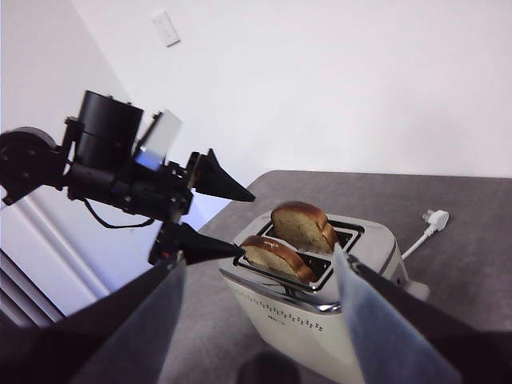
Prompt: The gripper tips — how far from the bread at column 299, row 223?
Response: 37.9 cm

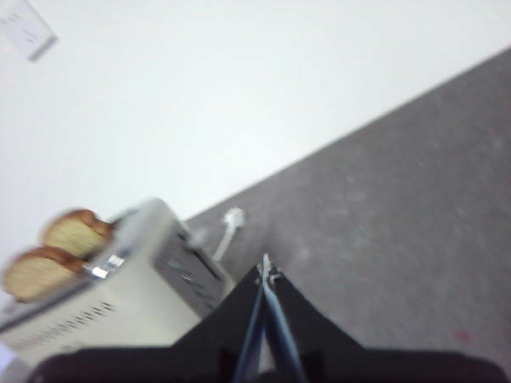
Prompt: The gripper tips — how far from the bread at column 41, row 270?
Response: 37.2 cm

